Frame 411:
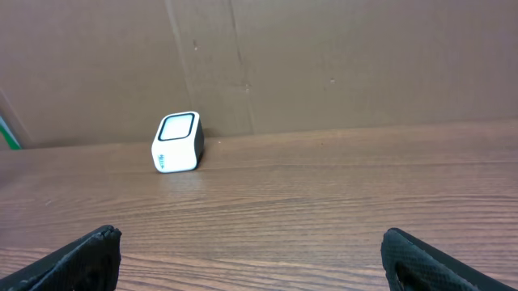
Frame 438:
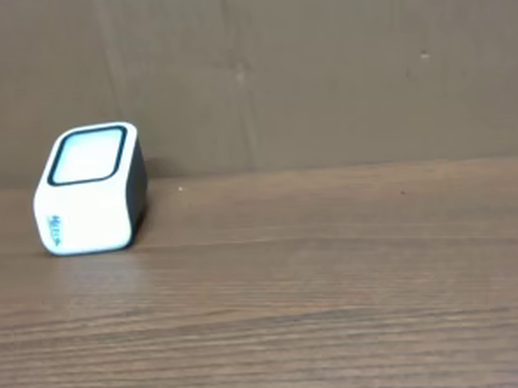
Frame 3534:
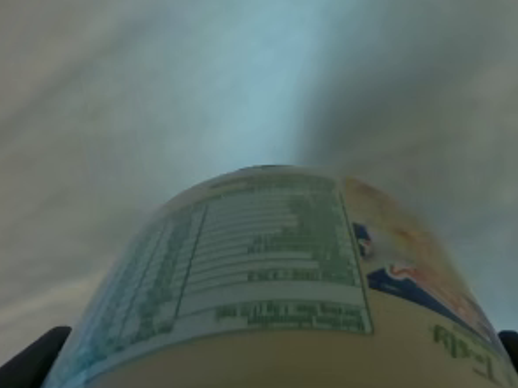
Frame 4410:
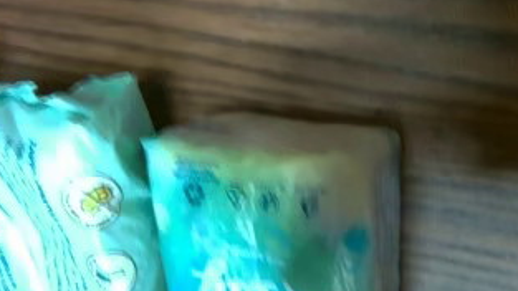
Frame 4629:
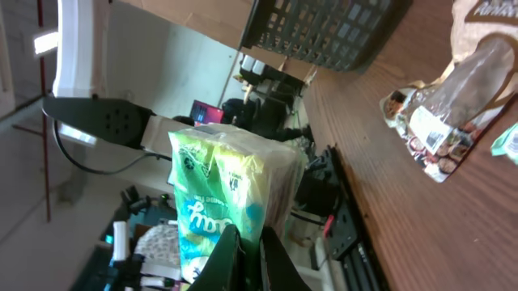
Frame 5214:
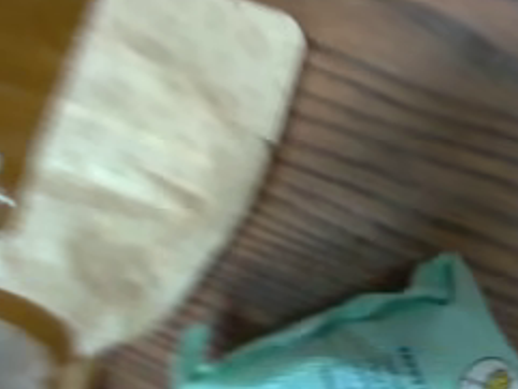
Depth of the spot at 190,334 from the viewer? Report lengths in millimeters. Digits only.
172

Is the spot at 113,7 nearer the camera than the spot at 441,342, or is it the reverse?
spot at 441,342

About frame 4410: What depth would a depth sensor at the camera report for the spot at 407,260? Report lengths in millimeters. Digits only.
128

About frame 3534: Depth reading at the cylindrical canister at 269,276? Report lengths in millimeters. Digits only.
72

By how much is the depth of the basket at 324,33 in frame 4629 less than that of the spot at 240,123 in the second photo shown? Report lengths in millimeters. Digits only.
126

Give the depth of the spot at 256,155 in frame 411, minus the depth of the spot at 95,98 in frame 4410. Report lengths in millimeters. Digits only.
434

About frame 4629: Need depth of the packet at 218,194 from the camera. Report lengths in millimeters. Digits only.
98

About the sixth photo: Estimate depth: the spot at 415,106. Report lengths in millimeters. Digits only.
155

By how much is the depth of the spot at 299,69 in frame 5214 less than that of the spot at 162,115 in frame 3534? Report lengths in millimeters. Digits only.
171

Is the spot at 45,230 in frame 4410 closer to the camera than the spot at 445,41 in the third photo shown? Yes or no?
yes

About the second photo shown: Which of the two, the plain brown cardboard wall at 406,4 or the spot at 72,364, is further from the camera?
plain brown cardboard wall at 406,4

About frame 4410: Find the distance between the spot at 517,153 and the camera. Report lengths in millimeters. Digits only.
109

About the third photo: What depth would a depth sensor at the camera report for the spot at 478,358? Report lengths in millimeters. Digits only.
69

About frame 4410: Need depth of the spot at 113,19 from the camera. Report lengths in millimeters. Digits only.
144

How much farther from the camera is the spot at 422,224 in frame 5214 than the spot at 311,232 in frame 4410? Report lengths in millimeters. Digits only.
62

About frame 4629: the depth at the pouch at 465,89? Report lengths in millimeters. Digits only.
268

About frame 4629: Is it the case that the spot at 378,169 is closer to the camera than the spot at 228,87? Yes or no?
yes

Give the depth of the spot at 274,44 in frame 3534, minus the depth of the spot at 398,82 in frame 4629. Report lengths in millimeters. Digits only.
-142

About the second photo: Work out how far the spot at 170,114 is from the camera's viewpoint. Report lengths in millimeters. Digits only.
656

